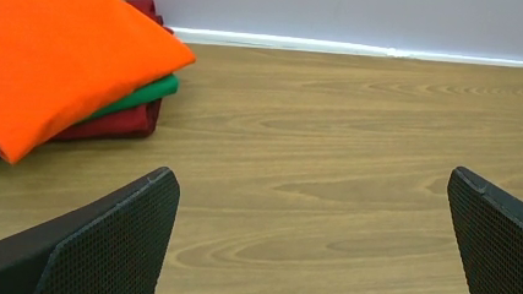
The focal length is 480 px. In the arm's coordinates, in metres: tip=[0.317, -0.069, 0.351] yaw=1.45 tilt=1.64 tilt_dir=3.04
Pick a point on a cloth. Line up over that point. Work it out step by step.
Cloth: pixel (39, 45)
Where the gripper would land: below the picture
Gap right in the picture ≈ -0.230 m
Gap up in the picture ≈ 0.284 m
Picture right, in the arm's axes = (cos(yaw), sin(yaw)) = (cos(1.45), sin(1.45)) = (0.121, 0.993)
Picture up, in the arm's axes = (-sin(yaw), cos(yaw)) = (-0.993, 0.121)
Move = gap right * picture right + gap up * picture up = -0.230 * (0.121, 0.993) + 0.284 * (-0.993, 0.121) = (-0.310, -0.194) m
Goal = tip + move = (0.317, -0.069) + (-0.310, -0.194) = (0.007, -0.263) m
Distance to move = sqrt((-0.310)^2 + (-0.194)^2) = 0.366 m
Lined up already (within 0.02 m)? 0.366 >= 0.02, so no
